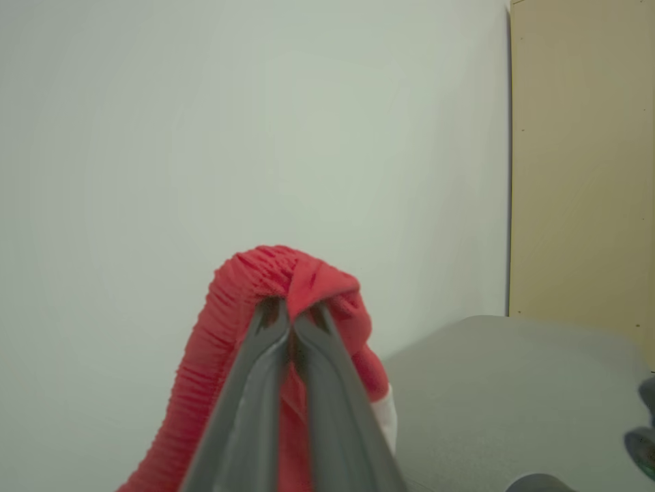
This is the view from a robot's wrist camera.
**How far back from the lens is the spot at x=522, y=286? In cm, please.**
That's 129.8 cm.

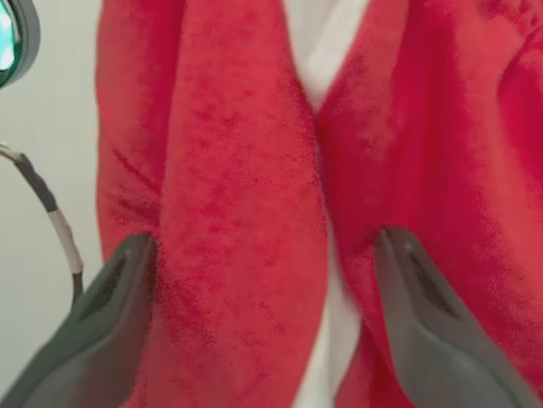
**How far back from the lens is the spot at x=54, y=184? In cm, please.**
That's 60.0 cm.

